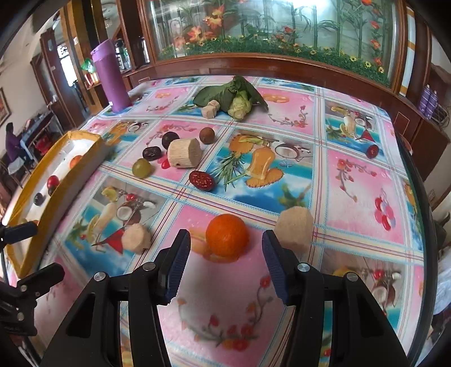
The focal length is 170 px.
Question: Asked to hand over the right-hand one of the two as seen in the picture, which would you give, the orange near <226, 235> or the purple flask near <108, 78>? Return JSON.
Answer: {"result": "the orange"}

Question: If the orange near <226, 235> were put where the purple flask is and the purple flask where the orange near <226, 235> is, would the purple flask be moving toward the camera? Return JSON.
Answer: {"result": "yes"}

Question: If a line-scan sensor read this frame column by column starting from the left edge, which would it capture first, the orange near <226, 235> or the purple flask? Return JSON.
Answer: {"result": "the purple flask"}

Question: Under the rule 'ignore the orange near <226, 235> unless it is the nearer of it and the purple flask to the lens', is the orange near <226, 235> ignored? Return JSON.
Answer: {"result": "no"}

